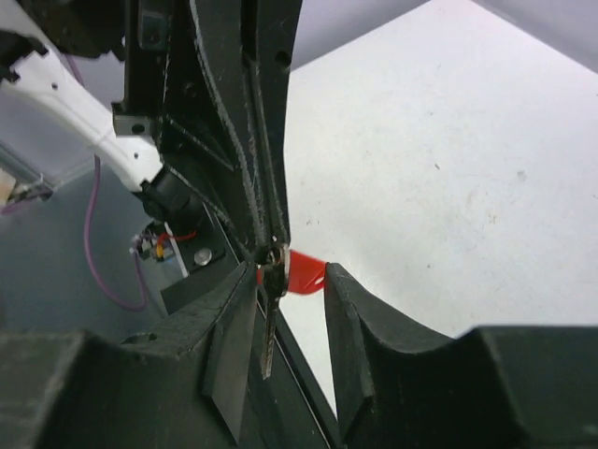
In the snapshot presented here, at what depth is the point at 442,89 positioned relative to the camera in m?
0.705

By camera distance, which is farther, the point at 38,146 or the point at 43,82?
the point at 38,146

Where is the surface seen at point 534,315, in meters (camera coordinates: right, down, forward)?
(0.312, 0.121, 0.478)

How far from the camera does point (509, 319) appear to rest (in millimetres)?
481

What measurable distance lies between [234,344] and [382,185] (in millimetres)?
559

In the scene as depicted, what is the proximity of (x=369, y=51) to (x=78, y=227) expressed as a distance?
70.1cm

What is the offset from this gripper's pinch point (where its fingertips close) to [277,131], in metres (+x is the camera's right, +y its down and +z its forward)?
(-0.005, -0.056, 0.000)

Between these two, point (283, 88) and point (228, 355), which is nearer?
point (228, 355)

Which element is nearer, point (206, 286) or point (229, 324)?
point (229, 324)

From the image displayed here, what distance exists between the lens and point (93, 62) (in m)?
0.660

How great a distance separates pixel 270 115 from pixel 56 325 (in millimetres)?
639

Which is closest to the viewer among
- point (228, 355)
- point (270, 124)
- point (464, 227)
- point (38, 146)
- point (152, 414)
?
point (152, 414)

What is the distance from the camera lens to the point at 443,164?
62.1cm

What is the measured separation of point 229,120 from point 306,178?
527 mm

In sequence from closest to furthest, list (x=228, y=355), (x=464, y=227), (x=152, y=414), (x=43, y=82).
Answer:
1. (x=152, y=414)
2. (x=228, y=355)
3. (x=43, y=82)
4. (x=464, y=227)

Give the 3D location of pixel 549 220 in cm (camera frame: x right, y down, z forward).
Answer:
(37.3, -0.4, 53.7)

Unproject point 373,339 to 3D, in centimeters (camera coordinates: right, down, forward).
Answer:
(1.5, 2.3, 7.4)

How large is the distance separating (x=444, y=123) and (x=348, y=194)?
0.225 meters

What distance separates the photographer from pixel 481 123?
648mm

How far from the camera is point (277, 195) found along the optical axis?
146mm

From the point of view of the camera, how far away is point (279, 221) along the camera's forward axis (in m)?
0.145

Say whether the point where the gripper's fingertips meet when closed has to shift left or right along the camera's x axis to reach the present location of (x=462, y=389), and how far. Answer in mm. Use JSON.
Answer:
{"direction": "right", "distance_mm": 20}

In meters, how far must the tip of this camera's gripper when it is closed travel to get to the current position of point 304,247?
0.445

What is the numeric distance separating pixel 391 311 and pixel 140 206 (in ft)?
2.263

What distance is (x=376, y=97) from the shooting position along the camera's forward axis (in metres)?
0.728

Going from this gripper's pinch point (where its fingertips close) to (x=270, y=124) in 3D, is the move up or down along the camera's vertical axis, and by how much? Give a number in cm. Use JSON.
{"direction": "up", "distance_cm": 5.8}

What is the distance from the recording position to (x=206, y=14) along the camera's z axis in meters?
0.130
